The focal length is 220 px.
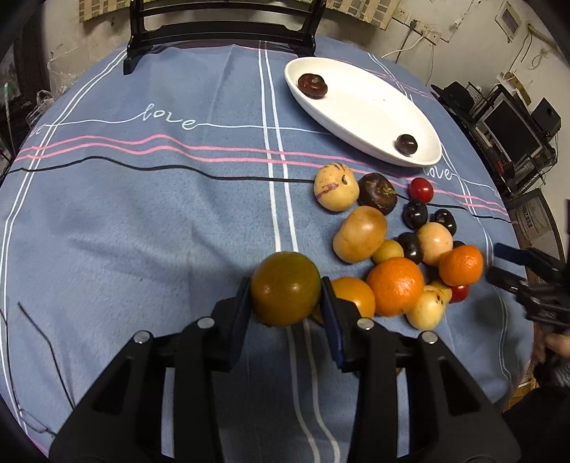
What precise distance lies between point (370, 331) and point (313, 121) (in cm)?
23.8

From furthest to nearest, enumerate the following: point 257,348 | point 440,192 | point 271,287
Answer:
point 440,192 > point 257,348 > point 271,287

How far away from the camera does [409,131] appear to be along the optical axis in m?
0.29

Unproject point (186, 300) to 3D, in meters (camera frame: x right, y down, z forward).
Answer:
(-0.063, 0.044, 0.126)

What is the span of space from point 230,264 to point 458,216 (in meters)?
0.29

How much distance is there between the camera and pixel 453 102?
77.0 cm

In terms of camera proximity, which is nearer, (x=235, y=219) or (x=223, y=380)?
(x=223, y=380)

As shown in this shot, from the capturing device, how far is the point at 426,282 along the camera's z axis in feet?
0.59

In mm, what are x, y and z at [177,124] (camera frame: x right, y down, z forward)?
(-110, -110, 187)

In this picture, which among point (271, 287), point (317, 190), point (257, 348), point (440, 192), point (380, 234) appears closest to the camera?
point (271, 287)

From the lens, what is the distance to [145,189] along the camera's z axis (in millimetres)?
148

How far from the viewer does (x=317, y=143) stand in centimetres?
22.2

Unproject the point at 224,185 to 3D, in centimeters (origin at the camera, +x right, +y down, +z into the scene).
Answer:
(-5.0, -3.7, 17.3)

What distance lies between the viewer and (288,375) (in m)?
0.12

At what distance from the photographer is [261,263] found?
0.11 m

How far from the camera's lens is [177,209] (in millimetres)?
151

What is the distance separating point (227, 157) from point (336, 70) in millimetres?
281

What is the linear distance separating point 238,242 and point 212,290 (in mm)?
40

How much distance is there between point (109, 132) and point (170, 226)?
14.8cm

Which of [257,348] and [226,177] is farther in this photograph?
[226,177]

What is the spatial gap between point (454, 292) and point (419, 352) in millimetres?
154

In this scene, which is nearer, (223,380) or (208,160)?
(223,380)

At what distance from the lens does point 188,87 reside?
21.8 cm
